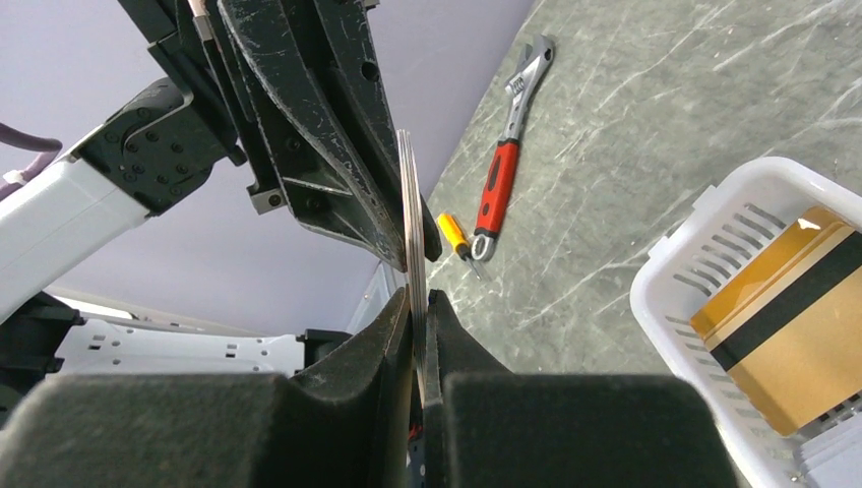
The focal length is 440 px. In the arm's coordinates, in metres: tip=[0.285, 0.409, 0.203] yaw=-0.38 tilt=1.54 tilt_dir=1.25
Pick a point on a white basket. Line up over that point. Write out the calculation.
White basket: pixel (743, 212)
Where the gripper would land: (715, 380)
Offset right in the image ≈ 0.047 m
Offset up in the image ≈ 0.071 m
Image right, in the arm's axes = (cos(yaw), sin(yaw)) = (cos(-0.38), sin(-0.38)) = (0.929, -0.371)
Image up, in the arm's axes = (-sin(yaw), cos(yaw)) = (0.371, 0.929)
Move = offset right × image right + offset up × image up = 0.047 × (0.929, -0.371) + 0.071 × (0.371, 0.929) = (0.070, 0.049) m
New position = tip + move = (0.285, 0.409) + (0.070, 0.049) = (0.355, 0.458) m
Distance to move = √(0.070² + 0.049²) = 0.085 m
Already lined up (within 0.02 m)? 0.085 ≥ 0.02, so no
